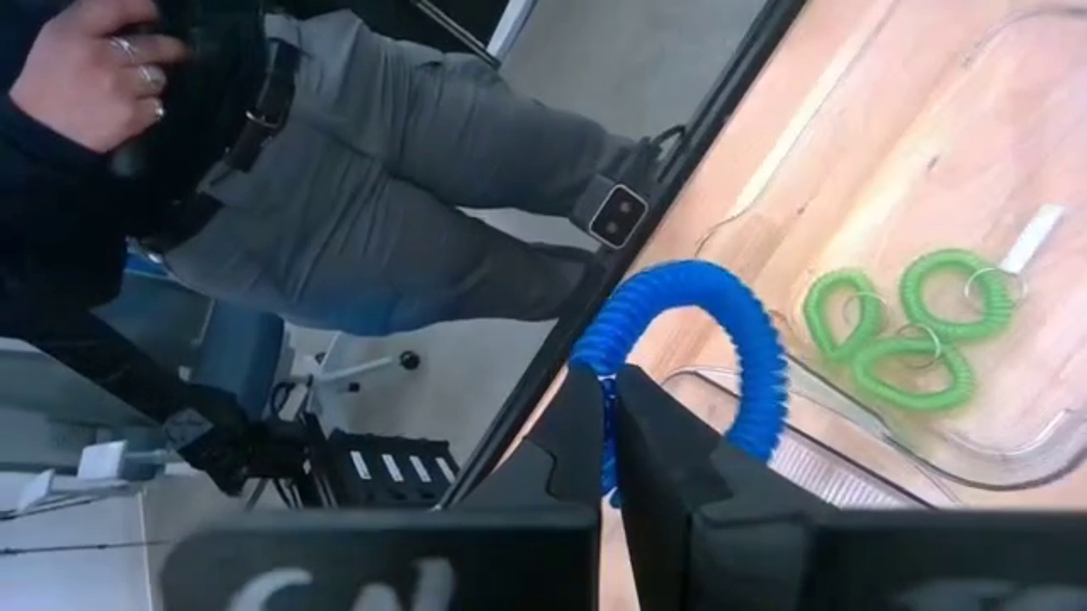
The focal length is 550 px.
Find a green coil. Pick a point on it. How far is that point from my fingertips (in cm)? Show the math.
Where the fingertips would meet: at (592, 397), depth ≈ 10.9 cm
Green coil: at (953, 260), depth ≈ 30.0 cm
Forward = object depth − fingertip depth = 30.0 − 10.9 = 19.1 cm
Right of the fingertips ≈ 21.8 cm
Down from the fingertips ≈ -4.3 cm
Distance = √(forward² + right² + down²) = √(19.1² + 21.8² + (-4.3)²) = 29.3 cm
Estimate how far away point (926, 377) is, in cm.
30.0
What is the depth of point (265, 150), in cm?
67.1
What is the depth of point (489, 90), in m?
0.836
